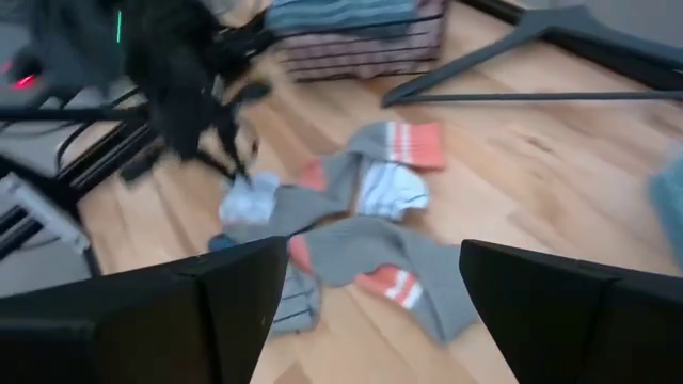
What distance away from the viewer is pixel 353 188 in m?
0.472

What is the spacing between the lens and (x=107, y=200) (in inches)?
24.09

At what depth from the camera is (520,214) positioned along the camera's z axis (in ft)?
1.319

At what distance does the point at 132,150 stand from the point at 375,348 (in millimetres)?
544

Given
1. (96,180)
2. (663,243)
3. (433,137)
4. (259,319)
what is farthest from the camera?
(96,180)

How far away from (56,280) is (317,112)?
0.504m

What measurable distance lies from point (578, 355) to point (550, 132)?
442 millimetres

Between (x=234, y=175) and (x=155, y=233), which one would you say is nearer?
(x=234, y=175)

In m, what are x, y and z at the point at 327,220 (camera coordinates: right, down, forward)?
(-0.019, 0.035, 0.462)

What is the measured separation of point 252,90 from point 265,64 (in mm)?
313

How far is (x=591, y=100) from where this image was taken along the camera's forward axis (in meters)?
0.439

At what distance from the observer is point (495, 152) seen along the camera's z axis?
17.51 inches

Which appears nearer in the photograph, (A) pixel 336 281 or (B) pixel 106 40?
(B) pixel 106 40

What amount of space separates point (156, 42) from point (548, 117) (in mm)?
461

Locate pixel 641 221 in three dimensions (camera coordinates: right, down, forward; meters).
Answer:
(0.318, 0.029, 0.364)

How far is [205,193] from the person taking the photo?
55.4cm

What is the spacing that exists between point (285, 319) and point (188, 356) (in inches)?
14.52

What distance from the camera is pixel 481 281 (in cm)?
10.0

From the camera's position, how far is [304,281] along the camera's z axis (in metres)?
0.430

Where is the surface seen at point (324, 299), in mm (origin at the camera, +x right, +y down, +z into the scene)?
(-20, 129, 424)

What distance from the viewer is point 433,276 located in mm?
377

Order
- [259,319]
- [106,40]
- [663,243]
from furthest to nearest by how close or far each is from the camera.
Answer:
1. [663,243]
2. [106,40]
3. [259,319]

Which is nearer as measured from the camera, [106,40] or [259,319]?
[259,319]
